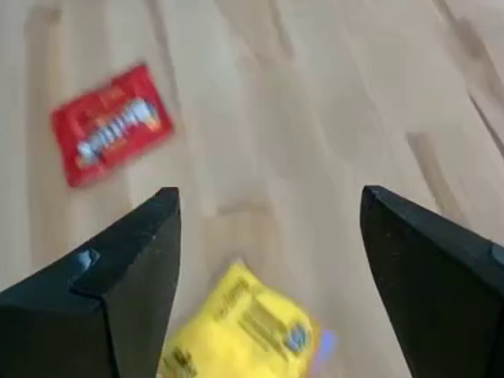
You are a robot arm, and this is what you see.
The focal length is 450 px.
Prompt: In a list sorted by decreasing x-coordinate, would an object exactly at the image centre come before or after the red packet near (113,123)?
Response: Before.

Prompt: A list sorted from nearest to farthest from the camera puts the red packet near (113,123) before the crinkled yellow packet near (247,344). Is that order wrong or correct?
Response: Wrong.

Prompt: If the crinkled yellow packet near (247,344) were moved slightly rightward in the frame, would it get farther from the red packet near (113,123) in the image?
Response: Yes.

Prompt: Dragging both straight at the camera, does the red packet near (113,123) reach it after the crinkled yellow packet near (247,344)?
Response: Yes.

